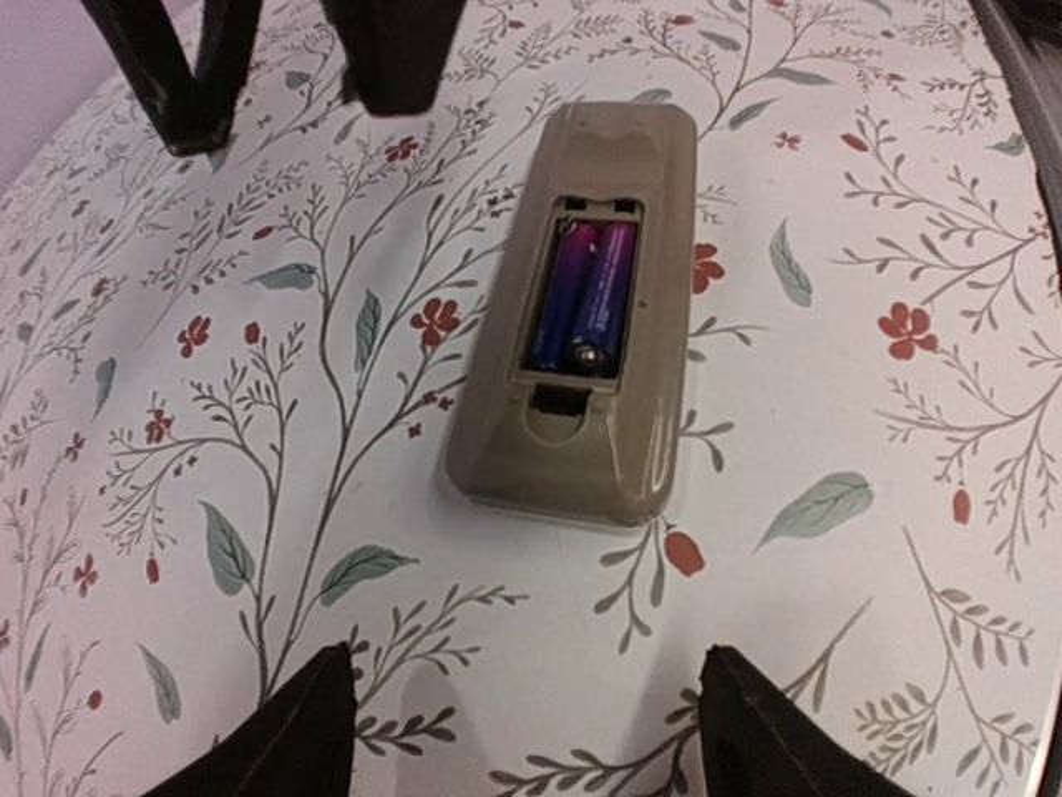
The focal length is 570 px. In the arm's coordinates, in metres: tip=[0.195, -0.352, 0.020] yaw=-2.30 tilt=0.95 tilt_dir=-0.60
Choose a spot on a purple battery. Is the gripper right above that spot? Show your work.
Purple battery: at (594, 341)
Going straight down, the gripper lands at: (543, 676)
Error right in the picture ≈ 0.016 m
Error up in the picture ≈ 0.065 m
Picture right, in the arm's axes = (cos(yaw), sin(yaw)) = (cos(-2.30), sin(-2.30)) = (-0.666, -0.746)
Picture up, in the arm's axes = (-sin(yaw), cos(yaw)) = (0.746, -0.666)
Move = error right · picture right + error up · picture up = 0.016 · (-0.666, -0.746) + 0.065 · (0.746, -0.666) = (0.038, -0.055) m
Target = tip + move = (0.195, -0.352) + (0.038, -0.055) = (0.233, -0.407) m
Length of the move = √(0.038² + (-0.055)²) = 0.067 m
Lined up (within 0.02 m)? 0.067 ≥ 0.02, so no
